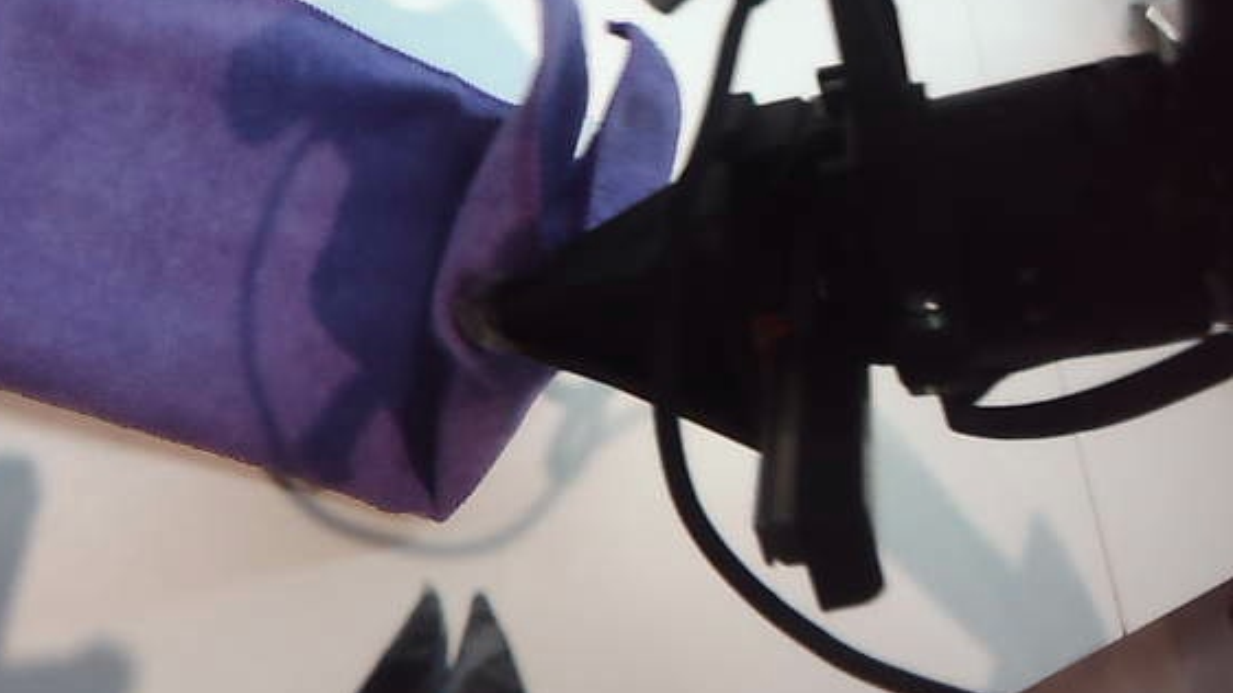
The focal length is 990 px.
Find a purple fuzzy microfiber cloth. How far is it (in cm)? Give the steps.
Position in the image: (191, 216)
Edges: (194, 443), (328, 17)
Span in the image = √((328 - 194)² + (443 - 17)²) = 447 px
Real span ≈ 14.8 cm
Distance = focal length · real span / span in the image = 990 · 14.8 / 447 = 32.8 cm
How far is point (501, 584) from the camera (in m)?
0.33
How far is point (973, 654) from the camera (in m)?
0.45
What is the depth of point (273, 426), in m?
0.30
